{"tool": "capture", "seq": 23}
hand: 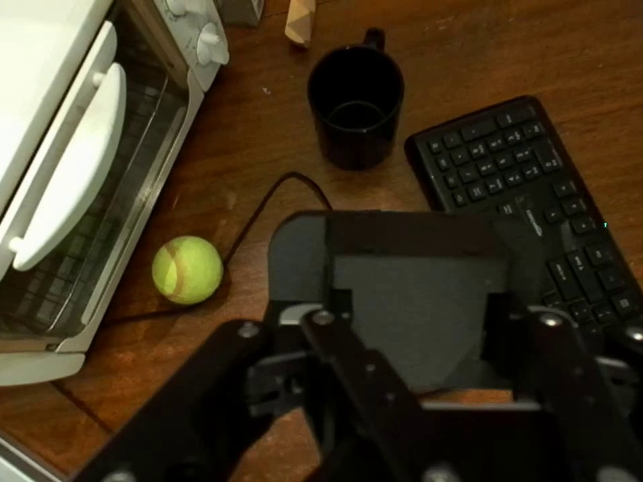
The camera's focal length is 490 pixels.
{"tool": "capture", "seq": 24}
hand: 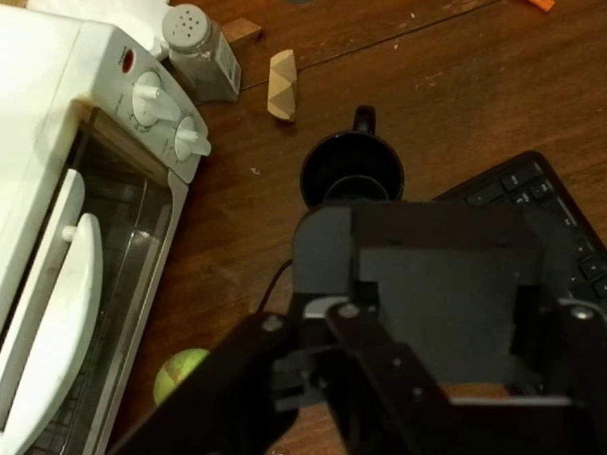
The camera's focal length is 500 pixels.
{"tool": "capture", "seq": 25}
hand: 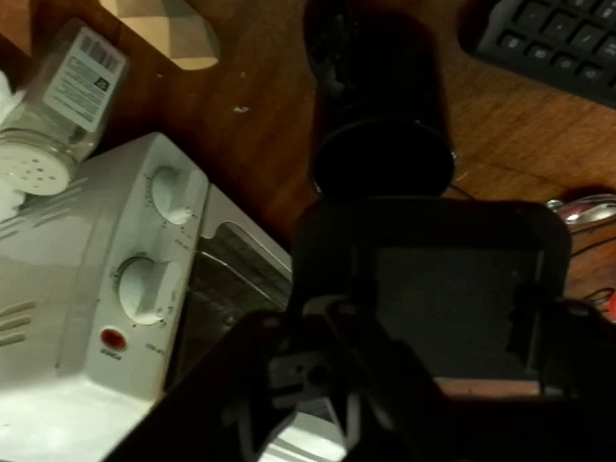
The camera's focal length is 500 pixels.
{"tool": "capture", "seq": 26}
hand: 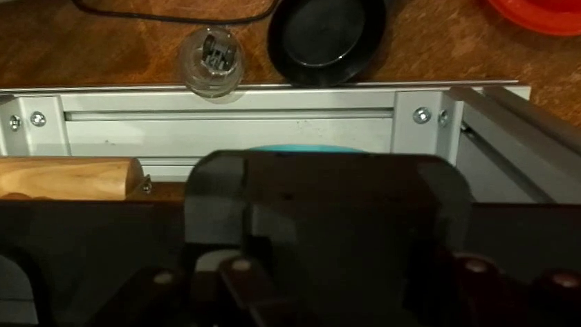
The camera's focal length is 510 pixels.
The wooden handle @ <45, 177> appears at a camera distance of 29.4 centimetres.
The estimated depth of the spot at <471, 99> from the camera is 37.1 centimetres.
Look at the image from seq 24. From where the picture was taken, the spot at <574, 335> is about 10.6 centimetres away.
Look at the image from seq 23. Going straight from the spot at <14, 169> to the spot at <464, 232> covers 28.6 centimetres.
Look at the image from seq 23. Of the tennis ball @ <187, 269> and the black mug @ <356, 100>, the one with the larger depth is the black mug.
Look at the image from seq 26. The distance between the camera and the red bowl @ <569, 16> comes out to 38.3 centimetres.
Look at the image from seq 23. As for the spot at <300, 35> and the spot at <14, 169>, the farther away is the spot at <300, 35>.
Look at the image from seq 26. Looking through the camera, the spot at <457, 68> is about 44.1 centimetres away.
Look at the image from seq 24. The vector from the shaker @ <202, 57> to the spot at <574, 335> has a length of 40.8 centimetres.
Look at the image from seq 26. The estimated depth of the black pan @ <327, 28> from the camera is 42.5 centimetres.
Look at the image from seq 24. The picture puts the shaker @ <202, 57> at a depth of 44.6 centimetres.
